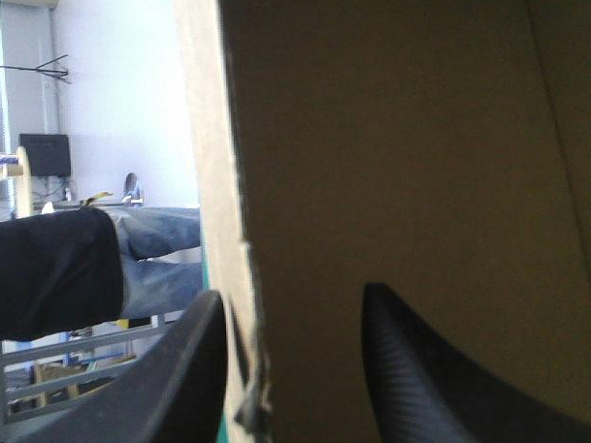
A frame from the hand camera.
I'd like the distance from the camera to pixel (x=492, y=232). Reply in plain English. The camera is 18.7 cm from pixel (x=492, y=232).
I'd like the distance from the camera to pixel (x=460, y=51). Reply in plain English. The camera is 18.9 cm from pixel (x=460, y=51).
I'd like the distance from the camera to pixel (x=338, y=126). Reply in plain English. The camera is 16.3 cm from pixel (x=338, y=126).
